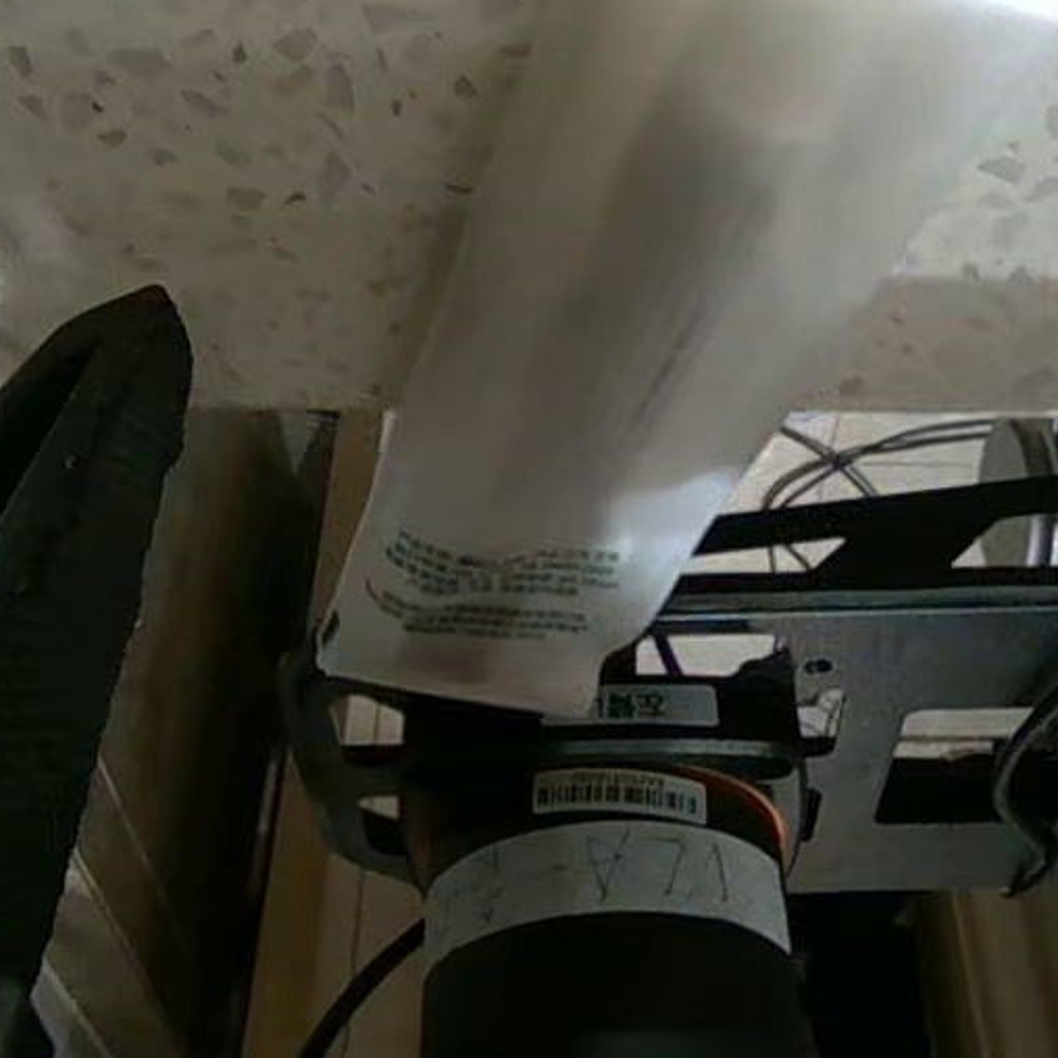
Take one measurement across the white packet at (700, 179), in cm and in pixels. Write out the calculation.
True size ≈ 3.8 cm
Opposite edges: (508, 110), (900, 252)
Apparent size = sqrt((900 - 508)^2 + (252 - 110)^2) = 417 px
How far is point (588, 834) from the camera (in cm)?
28.6
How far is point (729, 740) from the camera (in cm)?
30.1
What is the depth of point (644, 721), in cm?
29.9
